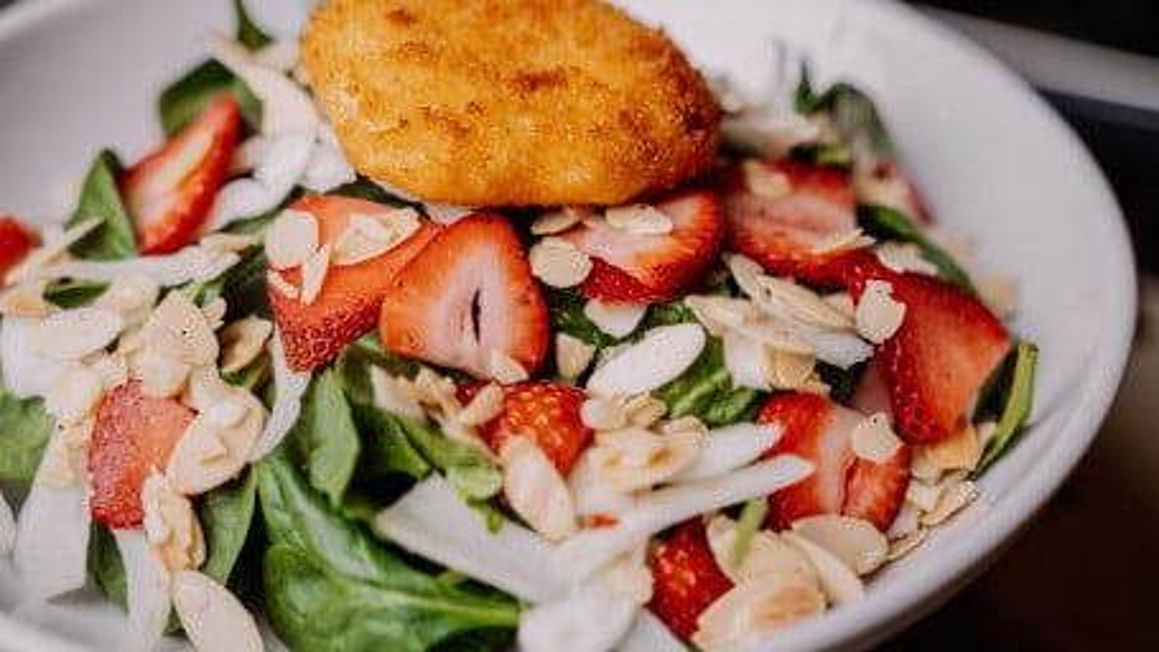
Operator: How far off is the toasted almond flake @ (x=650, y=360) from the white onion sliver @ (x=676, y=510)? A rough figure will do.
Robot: 3 centimeters
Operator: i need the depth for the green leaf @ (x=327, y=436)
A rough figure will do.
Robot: 36 centimeters
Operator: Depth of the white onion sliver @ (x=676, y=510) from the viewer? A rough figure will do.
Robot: 35 centimeters
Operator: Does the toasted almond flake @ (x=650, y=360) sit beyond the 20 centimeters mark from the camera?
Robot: yes
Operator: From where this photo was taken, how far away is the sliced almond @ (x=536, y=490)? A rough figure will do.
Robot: 35 centimeters
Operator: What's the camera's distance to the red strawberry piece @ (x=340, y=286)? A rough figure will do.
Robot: 37 centimeters
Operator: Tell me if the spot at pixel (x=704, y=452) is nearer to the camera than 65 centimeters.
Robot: yes
